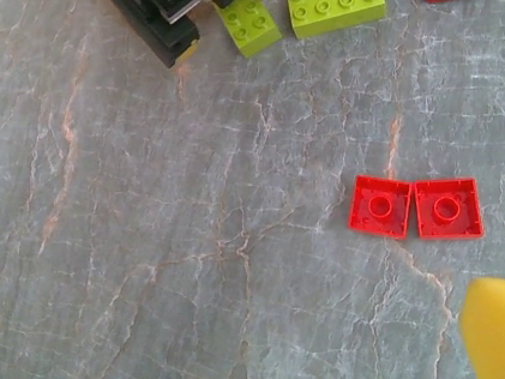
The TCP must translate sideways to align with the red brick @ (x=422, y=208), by eleven centimetres right.
